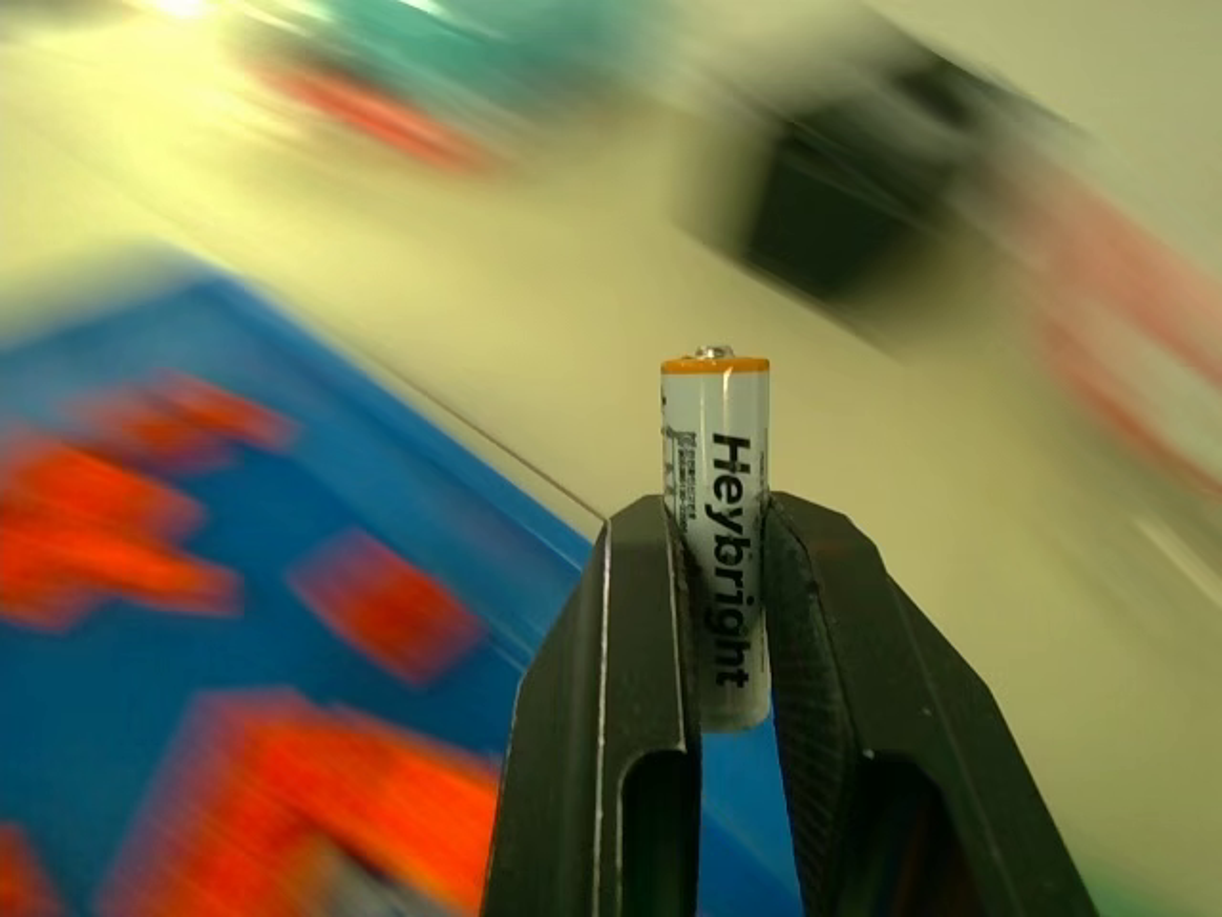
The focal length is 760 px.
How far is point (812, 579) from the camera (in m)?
0.072
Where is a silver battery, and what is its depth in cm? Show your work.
Position in the image: (716, 554)
Edges: (714, 348), (717, 732)
Size in pixels = sqrt((717 - 714)^2 + (732 - 348)^2) = 384 px
True size: about 4.7 cm
Distance = focal length * true size / size in pixels = 760 * 4.7 / 384 = 9.3 cm
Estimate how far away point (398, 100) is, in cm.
42.8
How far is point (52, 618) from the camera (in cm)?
22.3
